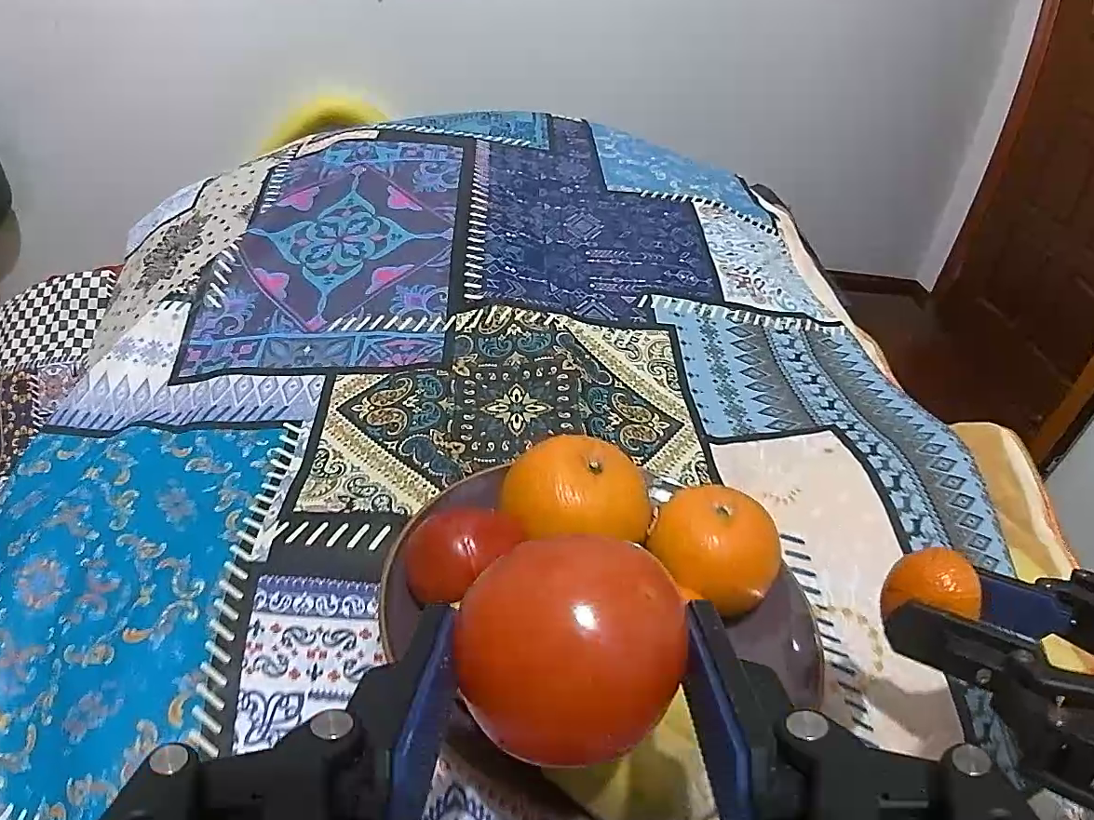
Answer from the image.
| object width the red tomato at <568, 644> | 43 mm |
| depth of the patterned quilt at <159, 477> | 264 mm |
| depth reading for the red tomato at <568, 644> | 93 mm |
